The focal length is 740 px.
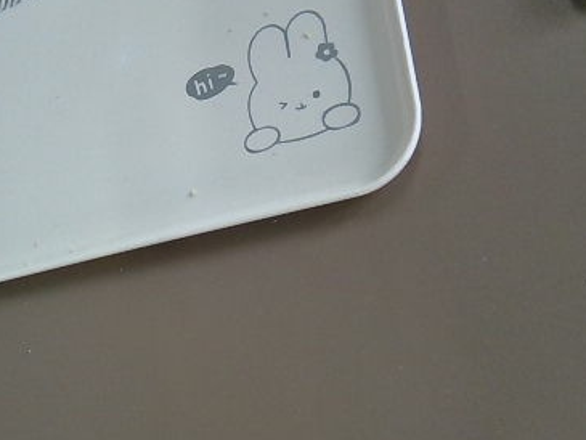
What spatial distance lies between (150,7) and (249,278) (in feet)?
0.532

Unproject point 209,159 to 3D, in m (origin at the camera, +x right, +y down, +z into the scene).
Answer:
(-0.043, -0.031, 0.382)

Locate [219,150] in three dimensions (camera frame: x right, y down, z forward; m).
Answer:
(-0.038, -0.036, 0.381)

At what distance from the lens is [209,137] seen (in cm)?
38.4

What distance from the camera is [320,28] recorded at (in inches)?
14.54

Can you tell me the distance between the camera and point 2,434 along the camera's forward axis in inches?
16.23

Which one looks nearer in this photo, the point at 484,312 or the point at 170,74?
the point at 484,312

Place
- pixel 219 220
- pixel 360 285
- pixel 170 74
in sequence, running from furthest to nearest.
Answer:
pixel 170 74 > pixel 219 220 > pixel 360 285

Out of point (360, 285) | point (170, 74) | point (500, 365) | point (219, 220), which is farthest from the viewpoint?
point (170, 74)

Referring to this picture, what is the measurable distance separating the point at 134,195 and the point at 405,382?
0.174 meters

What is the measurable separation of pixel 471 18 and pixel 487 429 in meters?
0.179

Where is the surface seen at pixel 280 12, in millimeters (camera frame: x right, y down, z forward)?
(-7, -104, 379)

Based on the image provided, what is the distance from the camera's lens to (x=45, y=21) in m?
0.437

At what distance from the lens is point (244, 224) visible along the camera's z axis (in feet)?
1.218

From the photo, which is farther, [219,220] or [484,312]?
[219,220]

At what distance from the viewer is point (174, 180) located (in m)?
0.389

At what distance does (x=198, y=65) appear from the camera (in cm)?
39.3

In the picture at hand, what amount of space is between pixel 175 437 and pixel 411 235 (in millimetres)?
156

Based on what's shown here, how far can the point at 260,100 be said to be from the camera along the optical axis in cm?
37.6

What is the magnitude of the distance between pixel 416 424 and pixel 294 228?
10.6cm

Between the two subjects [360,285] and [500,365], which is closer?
[500,365]

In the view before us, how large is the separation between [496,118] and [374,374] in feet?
0.409

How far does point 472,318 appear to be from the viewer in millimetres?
325
